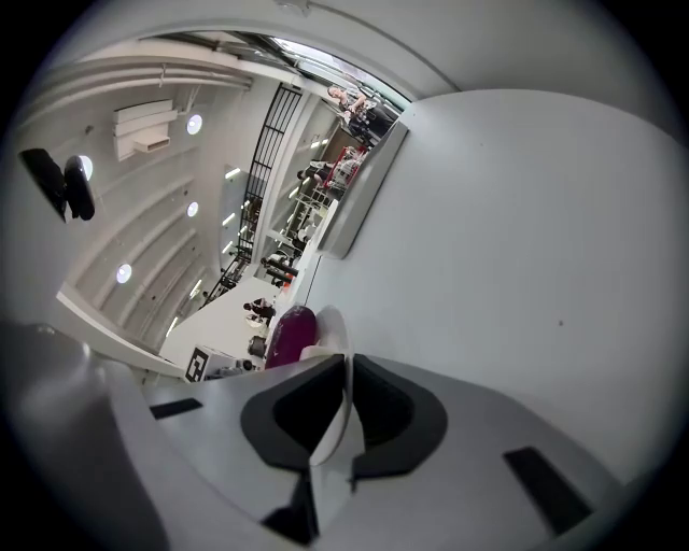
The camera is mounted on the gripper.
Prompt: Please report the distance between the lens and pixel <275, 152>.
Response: approximately 302 centimeters

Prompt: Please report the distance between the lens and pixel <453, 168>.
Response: approximately 12 centimeters

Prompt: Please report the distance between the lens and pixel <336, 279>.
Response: approximately 31 centimeters

